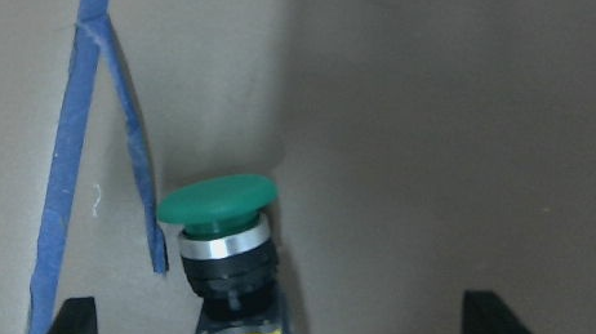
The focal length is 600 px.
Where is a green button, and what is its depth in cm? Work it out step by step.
Position in the image: (219, 206)
Edge pixels: (163, 220), (276, 194)
Size in pixels = √((276 - 163)² + (220 - 194)²) = 116 px
True size ≈ 3.5 cm
Depth = focal length × true size / size in pixels = 600 × 3.5 / 116 = 18.1 cm
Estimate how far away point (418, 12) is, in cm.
20.2
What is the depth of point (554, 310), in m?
0.20
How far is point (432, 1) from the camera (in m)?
0.20
